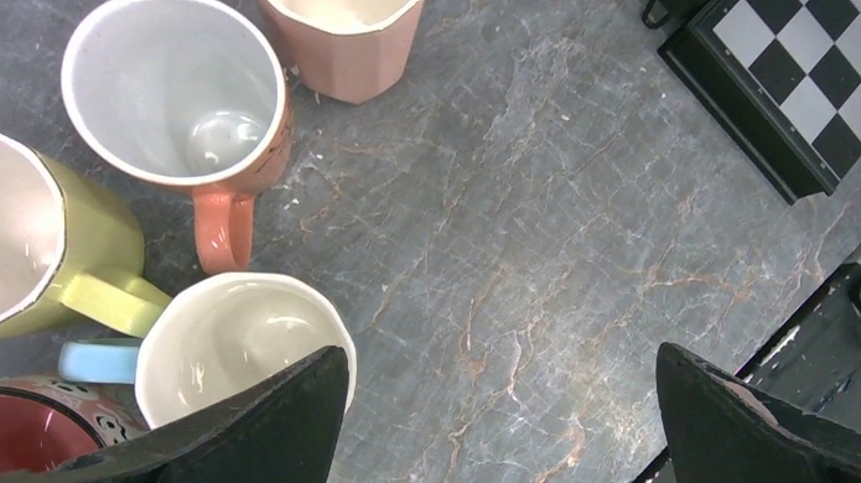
Operator: Rotating the image by a half turn, which half holds the yellow-handled mug at [83, 229], right or left?
A) right B) left
Robot: A
Operator: What sign is the light blue cup's horizontal offset from centre if leftward counts as positive, negative or positive?
A) positive B) negative
Robot: A
Operator: Say the light blue cup is blown rightward. Does it drift toward the middle or the edge of the image?
A) the middle B) the edge
Robot: A
